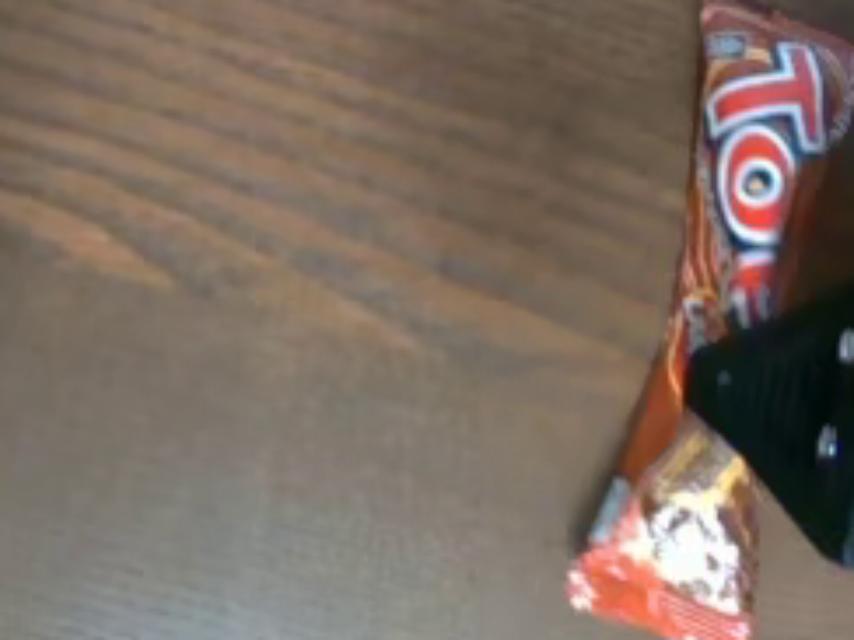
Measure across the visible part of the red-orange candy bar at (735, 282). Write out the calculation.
True size ≈ 17.1 cm
Edge pixels: (654, 629), (796, 23)
Apparent size = √((796 - 654)² + (629 - 23)²) = 622 px
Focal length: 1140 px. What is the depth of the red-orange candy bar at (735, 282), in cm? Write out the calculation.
Distance = focal length × true size / apparent size = 1140 × 17.1 / 622 = 31.3 cm
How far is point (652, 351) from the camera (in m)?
0.326
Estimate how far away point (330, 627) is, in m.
0.323
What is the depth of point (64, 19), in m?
0.318
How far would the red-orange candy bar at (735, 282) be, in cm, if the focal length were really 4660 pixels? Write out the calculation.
Distance = focal length × true size / apparent size = 4660 × 17.1 / 622 = 128.1 cm
